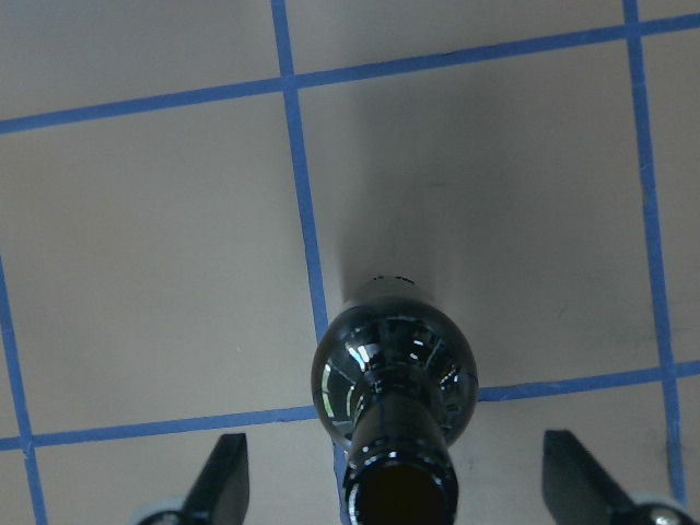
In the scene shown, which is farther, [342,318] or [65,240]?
[65,240]

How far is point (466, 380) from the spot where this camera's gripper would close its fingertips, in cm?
6.0

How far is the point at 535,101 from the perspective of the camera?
35.1cm

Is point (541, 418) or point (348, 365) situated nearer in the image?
point (348, 365)

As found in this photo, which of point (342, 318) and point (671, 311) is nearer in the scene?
point (342, 318)

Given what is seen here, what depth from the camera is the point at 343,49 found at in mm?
355

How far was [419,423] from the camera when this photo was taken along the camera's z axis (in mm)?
135

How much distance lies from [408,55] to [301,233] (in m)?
0.146

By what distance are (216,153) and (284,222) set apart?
2.76 inches

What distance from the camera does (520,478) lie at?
0.369 meters

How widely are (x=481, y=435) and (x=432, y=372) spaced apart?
20.0 centimetres

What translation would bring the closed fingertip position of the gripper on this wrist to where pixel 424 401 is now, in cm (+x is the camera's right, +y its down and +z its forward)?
(1.1, -1.2, 0.6)

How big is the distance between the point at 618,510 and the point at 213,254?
0.312 m

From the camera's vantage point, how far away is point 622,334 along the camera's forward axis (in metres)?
0.359

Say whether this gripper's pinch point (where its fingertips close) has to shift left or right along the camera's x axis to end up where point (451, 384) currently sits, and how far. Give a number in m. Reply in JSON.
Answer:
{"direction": "right", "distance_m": 0.027}

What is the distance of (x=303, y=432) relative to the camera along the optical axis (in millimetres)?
376

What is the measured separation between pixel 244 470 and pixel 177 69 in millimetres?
309

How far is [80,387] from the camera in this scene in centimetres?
38.1

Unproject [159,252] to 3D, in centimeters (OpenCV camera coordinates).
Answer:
(-14.4, -0.7, 37.2)

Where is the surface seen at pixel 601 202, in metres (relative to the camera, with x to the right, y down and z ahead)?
(0.172, -0.041, 0.354)

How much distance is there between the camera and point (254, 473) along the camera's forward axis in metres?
0.379

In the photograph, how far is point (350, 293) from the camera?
36.7 cm

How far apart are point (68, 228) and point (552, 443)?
0.362m

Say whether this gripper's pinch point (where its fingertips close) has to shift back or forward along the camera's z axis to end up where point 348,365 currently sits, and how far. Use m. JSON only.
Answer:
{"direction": "forward", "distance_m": 0.037}

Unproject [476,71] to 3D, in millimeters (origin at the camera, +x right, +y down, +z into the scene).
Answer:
(85, -132, 352)
